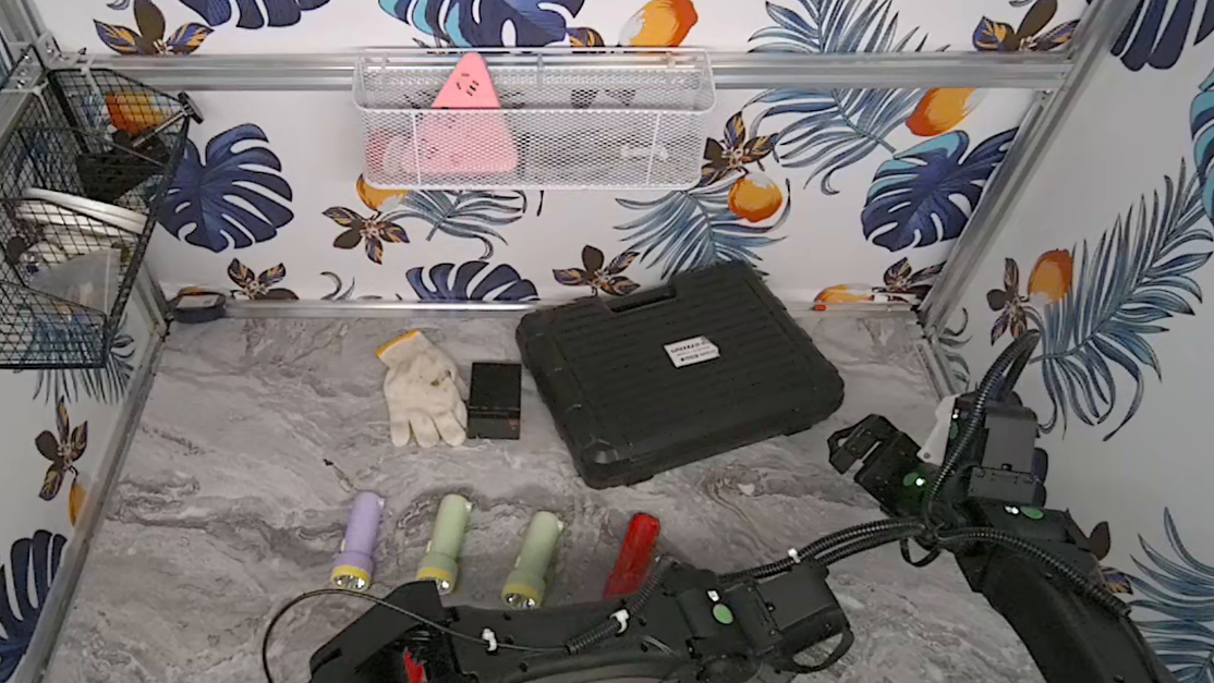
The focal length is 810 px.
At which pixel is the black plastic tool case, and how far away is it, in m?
(634, 382), 1.060 m
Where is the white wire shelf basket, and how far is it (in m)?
(469, 119), 0.939 m
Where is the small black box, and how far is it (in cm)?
(495, 398), 108.3 cm
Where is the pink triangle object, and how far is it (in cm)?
(469, 119), 93.9 cm
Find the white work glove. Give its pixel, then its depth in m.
(426, 403), 1.122 m
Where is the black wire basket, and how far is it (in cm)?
(26, 248), 86.2 cm
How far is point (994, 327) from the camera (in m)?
1.135
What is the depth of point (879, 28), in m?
0.937
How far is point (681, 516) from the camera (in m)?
1.020
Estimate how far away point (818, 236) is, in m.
1.180
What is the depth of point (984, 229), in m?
1.110
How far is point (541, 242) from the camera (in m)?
1.193
